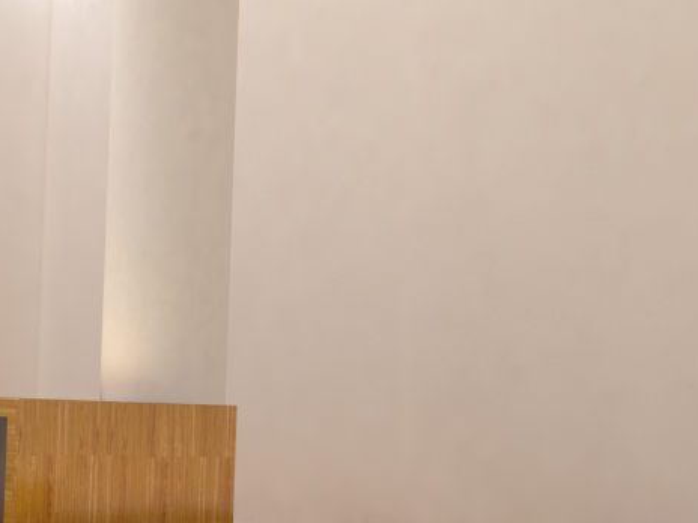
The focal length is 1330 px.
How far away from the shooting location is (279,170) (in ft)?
21.3

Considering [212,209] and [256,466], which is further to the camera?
[256,466]

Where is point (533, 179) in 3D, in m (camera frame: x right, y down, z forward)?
(0.75, -0.33, 5.47)

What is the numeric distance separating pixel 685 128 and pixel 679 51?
294 mm

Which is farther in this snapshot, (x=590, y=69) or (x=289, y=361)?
(x=289, y=361)

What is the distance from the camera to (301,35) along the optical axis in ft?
21.3

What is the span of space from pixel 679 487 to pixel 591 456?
1.28 ft

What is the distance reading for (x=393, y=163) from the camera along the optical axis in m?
6.00

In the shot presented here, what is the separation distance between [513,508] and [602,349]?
2.48 feet

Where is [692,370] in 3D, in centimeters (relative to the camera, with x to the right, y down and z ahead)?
(126, 40, 489)

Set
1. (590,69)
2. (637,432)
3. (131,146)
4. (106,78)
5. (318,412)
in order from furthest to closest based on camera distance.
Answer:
(106,78), (318,412), (590,69), (637,432), (131,146)

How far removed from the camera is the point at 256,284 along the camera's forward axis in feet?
21.4

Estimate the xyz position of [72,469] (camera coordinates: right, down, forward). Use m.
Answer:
(-0.73, 0.55, 3.50)

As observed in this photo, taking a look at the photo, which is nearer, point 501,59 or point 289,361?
point 501,59

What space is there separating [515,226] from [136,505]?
7.88 feet

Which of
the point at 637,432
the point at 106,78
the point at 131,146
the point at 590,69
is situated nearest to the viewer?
the point at 131,146

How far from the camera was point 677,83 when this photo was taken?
508cm

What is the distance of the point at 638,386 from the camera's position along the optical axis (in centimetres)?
504

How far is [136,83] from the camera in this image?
447 cm

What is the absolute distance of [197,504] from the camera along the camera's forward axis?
381 centimetres

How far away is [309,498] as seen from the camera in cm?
614

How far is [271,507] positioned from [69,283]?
2.05 meters

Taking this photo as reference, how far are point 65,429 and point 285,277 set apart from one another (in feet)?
9.73
